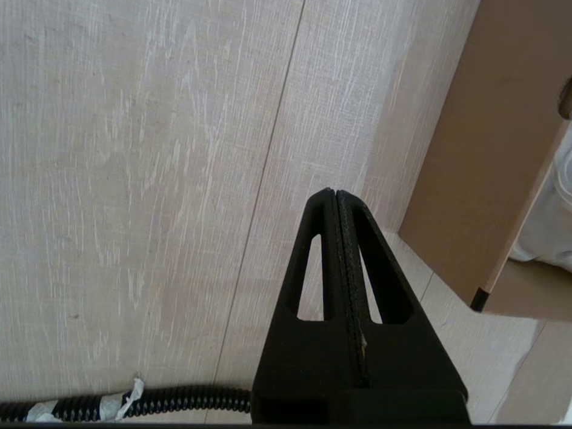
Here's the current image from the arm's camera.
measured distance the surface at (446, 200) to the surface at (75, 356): 0.313 m
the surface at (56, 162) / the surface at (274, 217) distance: 0.153 m
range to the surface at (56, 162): 0.261 m
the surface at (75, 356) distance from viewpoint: 0.315 m
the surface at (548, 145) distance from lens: 0.215 m
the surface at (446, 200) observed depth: 0.289 m
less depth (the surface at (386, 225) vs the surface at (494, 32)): The surface at (494, 32)
